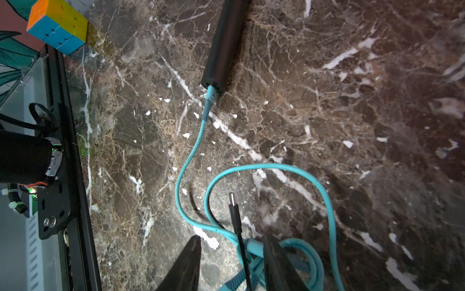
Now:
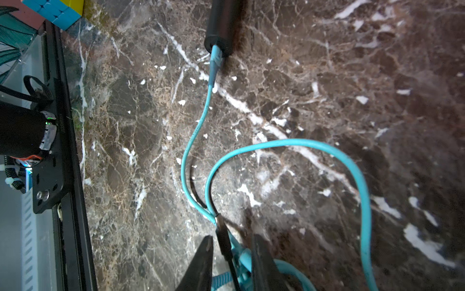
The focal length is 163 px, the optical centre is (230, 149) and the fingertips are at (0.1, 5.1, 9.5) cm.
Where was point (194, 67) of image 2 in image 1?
[197, 103]
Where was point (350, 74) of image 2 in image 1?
[337, 120]
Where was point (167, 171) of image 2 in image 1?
[173, 200]
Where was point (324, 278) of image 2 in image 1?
out of view
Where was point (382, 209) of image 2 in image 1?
[367, 243]
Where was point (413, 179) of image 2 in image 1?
[392, 218]
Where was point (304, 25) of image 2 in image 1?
[296, 72]
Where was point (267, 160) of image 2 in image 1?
[267, 195]
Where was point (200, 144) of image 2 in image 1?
[205, 176]
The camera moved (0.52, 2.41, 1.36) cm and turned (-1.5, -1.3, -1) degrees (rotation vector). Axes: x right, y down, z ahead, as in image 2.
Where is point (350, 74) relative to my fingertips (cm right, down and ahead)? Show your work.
Same point in image 1: (337, 120)
Lens distortion: small
Without the rotation = (337, 120) rotated by (1.5, 1.3, 1) degrees = (343, 117)
Disparity in y = 117 − 74 = 43 px
Pixels from centre = 117 − 149 = -32 px
Depth = (focal length × move down − pixels from centre × move ahead) ÷ disparity = (163 × 2.41 − (-32) × 1.36) ÷ 43 = (392.83 − (-43.52)) ÷ 43 = 436.35 ÷ 43 = 10.1 cm
Right of the camera ≈ 7.5 cm
Down from the camera ≈ -4.3 cm
From the fingertips = (right, down, depth) − fingertips = (7.5, -4.3, 10.1) − (0.1, 5.1, 9.5) = (7.4, -9.4, 0.6) cm
Is that point where the fingertips would close? no
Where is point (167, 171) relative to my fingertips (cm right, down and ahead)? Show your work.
Same point in image 1: (173, 200)
Lens distortion: small
Without the rotation = (173, 200) rotated by (1.5, 1.3, 1) degrees = (177, 194)
Disparity in y = 194 − 171 = 23 px
Pixels from centre = 194 − 149 = 45 px
Depth = (focal length × move down − pixels from centre × move ahead) ÷ disparity = (163 × 2.41 − 45 × 1.36) ÷ 23 = (392.83 − 61.2) ÷ 23 = 331.63 ÷ 23 = 14.4 cm
Right of the camera = (x − centre x) × depth ÷ focal length = (167 − 230) × 14.4 ÷ 163 = -5.6 cm
Down from the camera = (y − centre y) × depth ÷ focal length = (171 − 149) × 14.4 ÷ 163 = 1.9 cm
From the fingertips = (right, down, depth) − fingertips = (-5.6, 1.9, 14.4) − (0.1, 5.1, 9.5) = (-5.7, -3.2, 4.9) cm
Is that point where the fingertips would close? no
